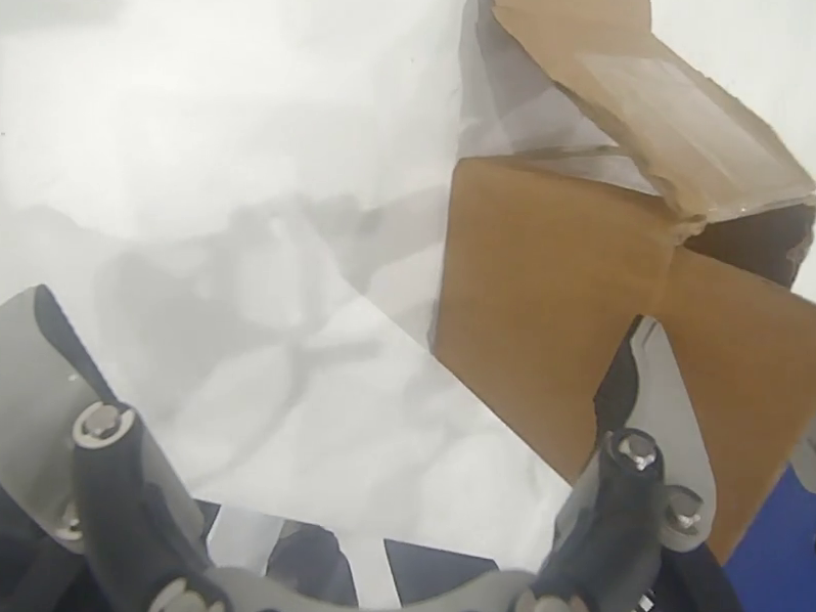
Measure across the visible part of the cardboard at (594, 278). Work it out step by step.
Actual span ≈ 12.9 cm
Endpoints: (509, 424), (711, 81)
Apparent span = √((711 − 509)² + (424 − 81)²) = 398 px
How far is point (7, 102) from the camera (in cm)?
10.5
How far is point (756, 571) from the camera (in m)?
0.544
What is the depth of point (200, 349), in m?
0.153
